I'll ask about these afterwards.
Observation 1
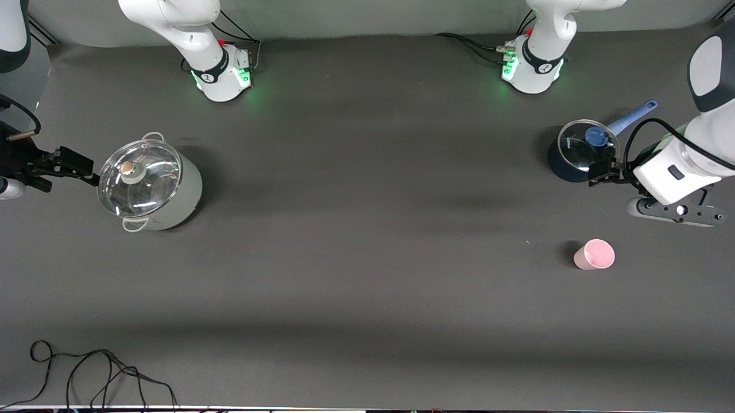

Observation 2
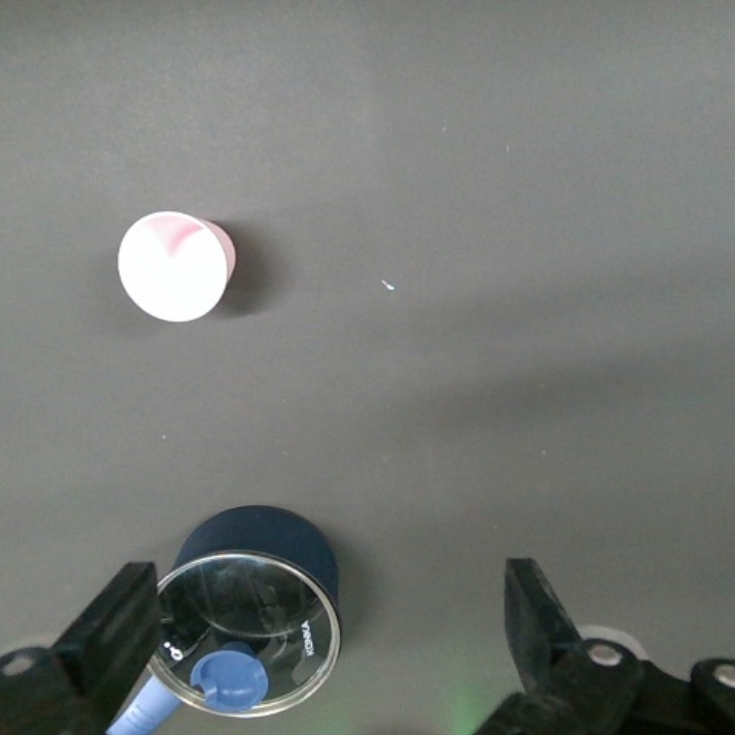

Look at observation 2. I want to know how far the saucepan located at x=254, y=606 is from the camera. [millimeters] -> 526 mm.
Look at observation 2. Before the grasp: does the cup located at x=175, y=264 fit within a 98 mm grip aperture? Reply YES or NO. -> YES.
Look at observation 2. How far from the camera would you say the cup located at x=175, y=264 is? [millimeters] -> 424 mm.
